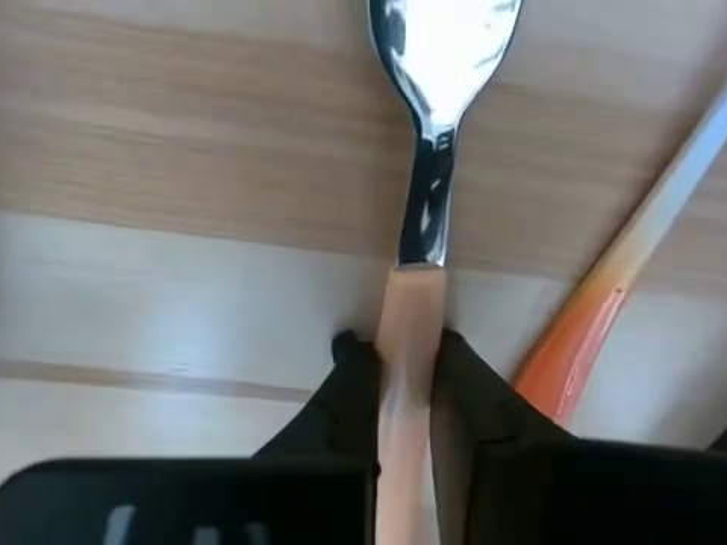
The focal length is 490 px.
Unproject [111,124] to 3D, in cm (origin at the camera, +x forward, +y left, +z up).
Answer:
(7.8, 4.1, 2.4)

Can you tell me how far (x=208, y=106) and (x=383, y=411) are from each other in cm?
6.2

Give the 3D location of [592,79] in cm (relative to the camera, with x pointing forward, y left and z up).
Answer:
(8.2, -3.7, 3.1)

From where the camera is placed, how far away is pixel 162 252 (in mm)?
93

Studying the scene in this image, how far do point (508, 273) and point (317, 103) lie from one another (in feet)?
0.171

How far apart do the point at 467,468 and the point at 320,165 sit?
53 millimetres

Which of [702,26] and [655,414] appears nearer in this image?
[702,26]

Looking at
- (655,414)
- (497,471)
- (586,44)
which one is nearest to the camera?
(497,471)

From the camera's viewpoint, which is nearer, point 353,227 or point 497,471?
point 497,471

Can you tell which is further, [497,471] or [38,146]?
[38,146]

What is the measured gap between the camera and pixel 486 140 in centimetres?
8.6

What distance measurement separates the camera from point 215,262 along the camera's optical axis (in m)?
0.095

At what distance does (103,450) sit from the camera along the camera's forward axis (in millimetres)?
125

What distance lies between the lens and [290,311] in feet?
0.341

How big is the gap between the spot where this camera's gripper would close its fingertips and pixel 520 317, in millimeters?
31

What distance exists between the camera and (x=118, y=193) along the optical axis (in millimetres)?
85

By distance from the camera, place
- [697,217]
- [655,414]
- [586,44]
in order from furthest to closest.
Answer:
[655,414] > [697,217] > [586,44]

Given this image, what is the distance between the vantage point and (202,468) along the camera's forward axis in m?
0.035

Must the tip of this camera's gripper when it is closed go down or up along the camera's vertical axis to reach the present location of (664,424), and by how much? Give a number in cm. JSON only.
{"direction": "down", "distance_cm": 2.3}

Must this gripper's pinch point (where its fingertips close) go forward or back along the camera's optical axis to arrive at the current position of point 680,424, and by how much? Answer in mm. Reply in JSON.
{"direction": "forward", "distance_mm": 31}

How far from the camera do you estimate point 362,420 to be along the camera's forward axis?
6.8 cm

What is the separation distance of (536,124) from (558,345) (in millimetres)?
52

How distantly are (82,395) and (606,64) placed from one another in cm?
12.7

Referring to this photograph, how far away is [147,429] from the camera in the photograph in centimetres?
12.2

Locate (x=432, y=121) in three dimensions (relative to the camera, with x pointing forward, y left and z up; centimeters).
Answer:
(7.5, -1.0, 2.3)

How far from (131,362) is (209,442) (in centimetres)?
3.3

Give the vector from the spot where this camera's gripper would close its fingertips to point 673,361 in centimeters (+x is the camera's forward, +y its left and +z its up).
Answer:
(1.5, -7.1, -0.2)
